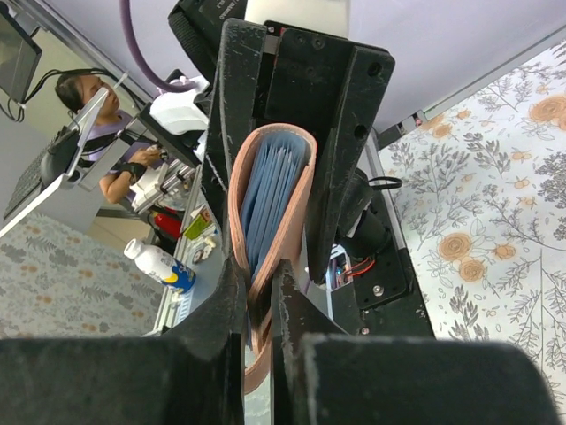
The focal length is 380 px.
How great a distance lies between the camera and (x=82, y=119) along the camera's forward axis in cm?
61.8

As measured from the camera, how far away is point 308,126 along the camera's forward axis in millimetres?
210

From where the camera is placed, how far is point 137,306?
224.7 centimetres

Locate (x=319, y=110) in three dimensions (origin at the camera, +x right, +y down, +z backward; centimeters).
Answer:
(1.9, -5.5, -20.8)

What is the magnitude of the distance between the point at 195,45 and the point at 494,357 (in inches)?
11.67

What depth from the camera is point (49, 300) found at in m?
1.90

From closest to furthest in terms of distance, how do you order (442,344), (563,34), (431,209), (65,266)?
(442,344) < (431,209) < (563,34) < (65,266)

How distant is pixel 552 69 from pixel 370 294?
1.301 feet

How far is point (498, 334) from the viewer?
385mm

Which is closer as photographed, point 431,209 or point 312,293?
point 431,209

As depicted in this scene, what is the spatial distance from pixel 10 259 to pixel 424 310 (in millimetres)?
2109

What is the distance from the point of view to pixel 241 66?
0.19 m

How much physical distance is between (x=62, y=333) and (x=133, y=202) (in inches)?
37.50

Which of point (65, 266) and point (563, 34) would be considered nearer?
point (563, 34)

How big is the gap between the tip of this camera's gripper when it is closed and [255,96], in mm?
92

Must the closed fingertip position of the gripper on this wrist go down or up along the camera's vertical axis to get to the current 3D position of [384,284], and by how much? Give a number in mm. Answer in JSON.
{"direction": "down", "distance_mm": 73}

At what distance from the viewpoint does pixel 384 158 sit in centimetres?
66.7

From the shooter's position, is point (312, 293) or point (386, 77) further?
point (312, 293)

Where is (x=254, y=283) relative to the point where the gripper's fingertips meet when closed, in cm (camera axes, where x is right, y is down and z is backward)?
(0.1, 0.1, 3.9)

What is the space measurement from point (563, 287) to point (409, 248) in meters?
0.18

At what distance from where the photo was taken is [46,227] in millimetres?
2095

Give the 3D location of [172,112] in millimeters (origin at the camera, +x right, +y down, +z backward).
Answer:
(-138, -124, -472)

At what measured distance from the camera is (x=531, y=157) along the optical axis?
48.1 centimetres

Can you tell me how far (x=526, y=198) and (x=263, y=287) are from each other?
0.45m

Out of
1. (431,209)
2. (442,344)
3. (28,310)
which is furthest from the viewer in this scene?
(28,310)

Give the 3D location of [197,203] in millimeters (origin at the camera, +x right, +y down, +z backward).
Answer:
(-250, -27, -1108)

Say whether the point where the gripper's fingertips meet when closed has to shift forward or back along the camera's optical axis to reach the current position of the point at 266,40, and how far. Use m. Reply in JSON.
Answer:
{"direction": "forward", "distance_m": 0.042}
